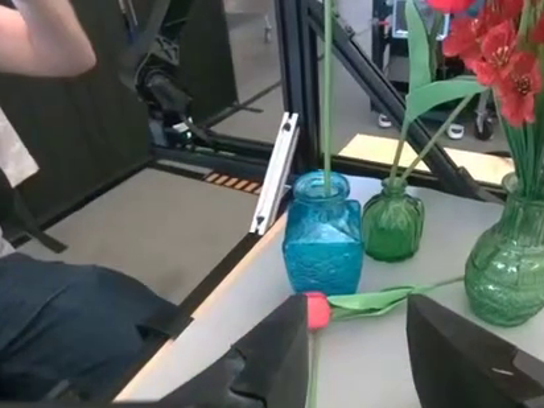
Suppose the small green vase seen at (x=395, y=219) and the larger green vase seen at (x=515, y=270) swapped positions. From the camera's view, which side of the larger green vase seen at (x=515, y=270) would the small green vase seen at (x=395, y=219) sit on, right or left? right
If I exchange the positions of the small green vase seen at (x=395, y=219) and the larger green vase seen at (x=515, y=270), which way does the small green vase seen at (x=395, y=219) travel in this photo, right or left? right
